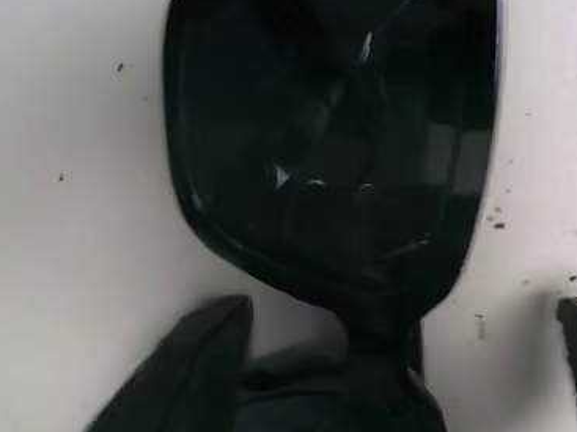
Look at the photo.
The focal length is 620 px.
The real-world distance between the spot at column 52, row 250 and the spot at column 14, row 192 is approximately 1.2 cm.
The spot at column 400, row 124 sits 9.6 cm from the camera.
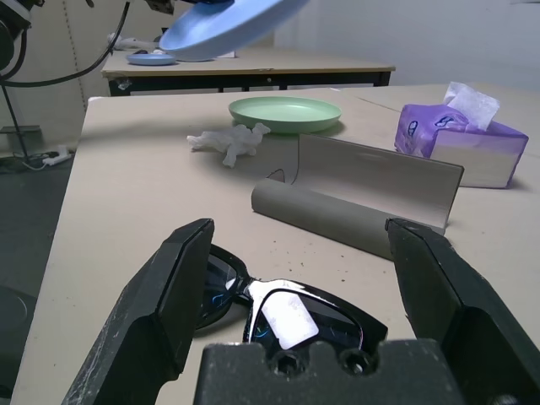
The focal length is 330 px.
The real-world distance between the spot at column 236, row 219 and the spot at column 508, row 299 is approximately 19.8 cm.
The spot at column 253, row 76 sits 125.4 cm from the camera.
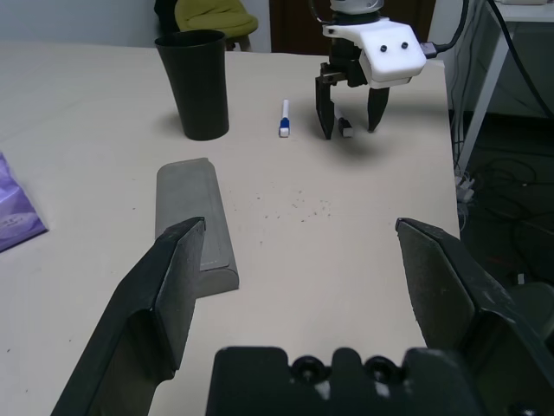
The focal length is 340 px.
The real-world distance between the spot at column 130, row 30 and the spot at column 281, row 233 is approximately 223.7 cm.
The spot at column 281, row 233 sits 29.5 cm from the camera.
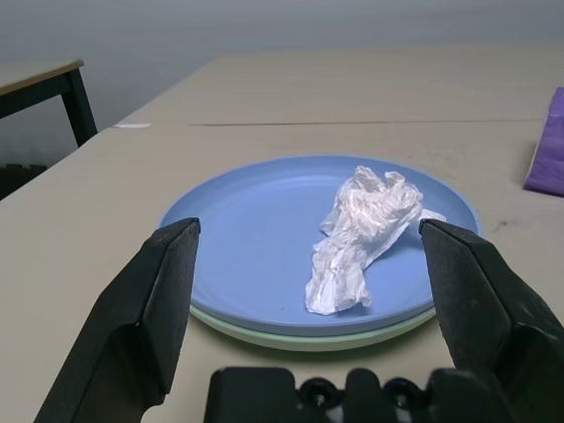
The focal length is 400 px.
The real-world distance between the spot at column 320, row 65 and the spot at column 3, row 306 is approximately 72.6 cm.
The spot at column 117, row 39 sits 151.2 cm from the camera.
